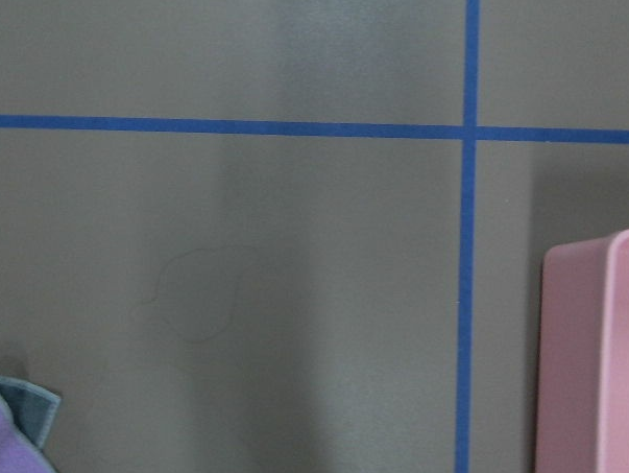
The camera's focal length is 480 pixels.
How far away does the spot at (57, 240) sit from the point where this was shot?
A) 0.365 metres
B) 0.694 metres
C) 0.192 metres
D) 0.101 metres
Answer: A) 0.365 metres
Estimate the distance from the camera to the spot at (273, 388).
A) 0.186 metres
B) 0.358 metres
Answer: B) 0.358 metres
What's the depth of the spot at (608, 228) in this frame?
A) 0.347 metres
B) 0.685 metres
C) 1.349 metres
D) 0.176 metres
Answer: A) 0.347 metres
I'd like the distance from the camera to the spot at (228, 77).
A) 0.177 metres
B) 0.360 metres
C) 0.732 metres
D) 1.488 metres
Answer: B) 0.360 metres
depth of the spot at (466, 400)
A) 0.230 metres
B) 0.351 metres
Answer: B) 0.351 metres
